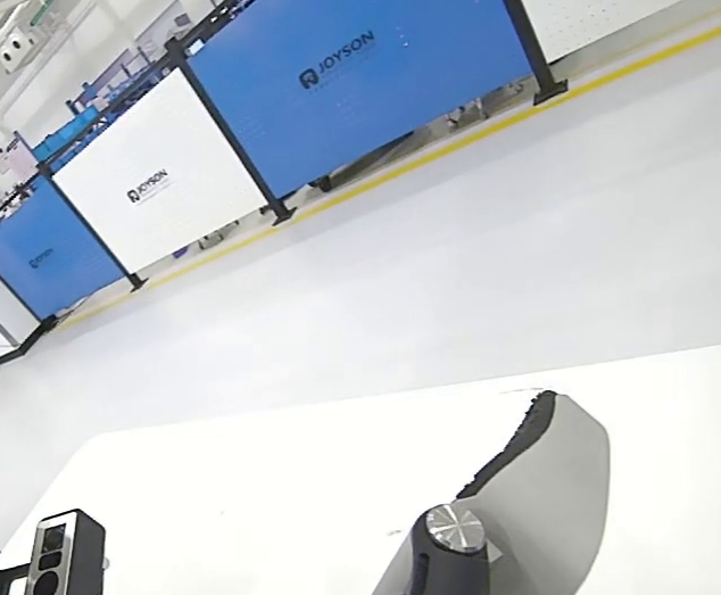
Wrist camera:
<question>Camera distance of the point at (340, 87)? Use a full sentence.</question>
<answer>From where the picture was taken, the point at (340, 87) is about 282.3 cm away.</answer>
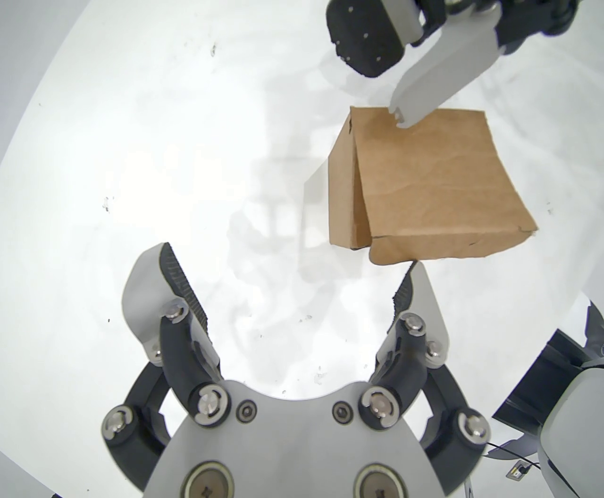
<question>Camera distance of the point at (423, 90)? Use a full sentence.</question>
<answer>From where the picture was taken, the point at (423, 90) is about 9.2 cm away.</answer>
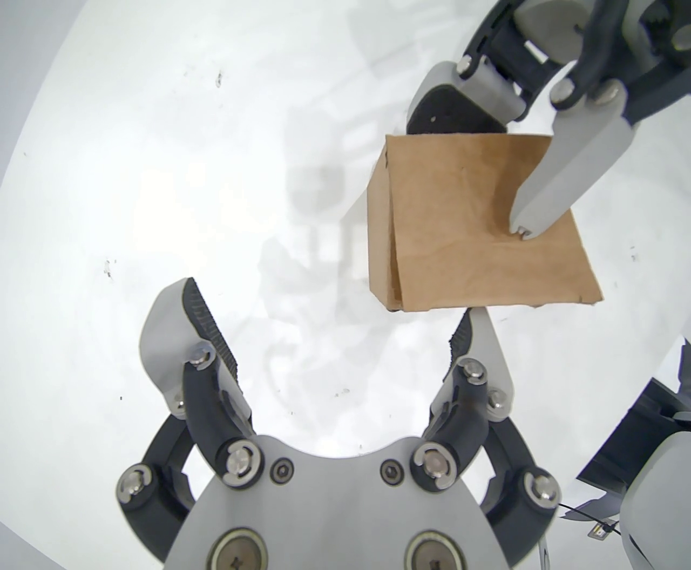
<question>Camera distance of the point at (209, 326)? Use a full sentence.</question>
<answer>From where the picture was taken, the point at (209, 326) is about 9.2 cm away.</answer>
